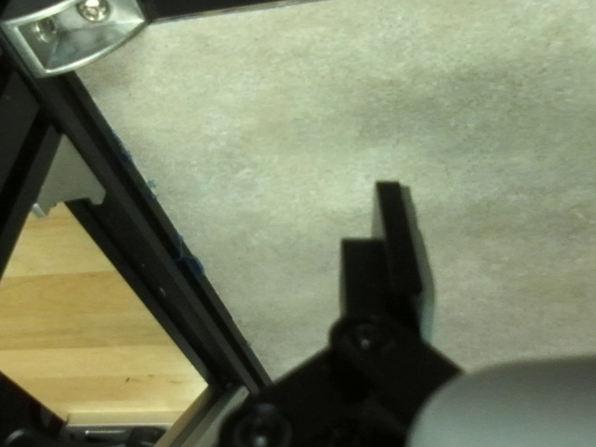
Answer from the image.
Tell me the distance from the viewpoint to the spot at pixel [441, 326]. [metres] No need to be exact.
Approx. 0.33m.
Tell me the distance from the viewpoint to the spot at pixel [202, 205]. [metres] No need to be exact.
Approx. 0.27m.
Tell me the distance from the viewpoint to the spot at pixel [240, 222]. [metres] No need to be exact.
Approx. 0.27m.
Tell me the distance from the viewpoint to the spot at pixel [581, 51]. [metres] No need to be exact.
Approx. 0.20m.
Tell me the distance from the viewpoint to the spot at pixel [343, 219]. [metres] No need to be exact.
Approx. 0.27m.
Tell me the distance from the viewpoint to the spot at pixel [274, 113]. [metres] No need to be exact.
Approx. 0.23m.
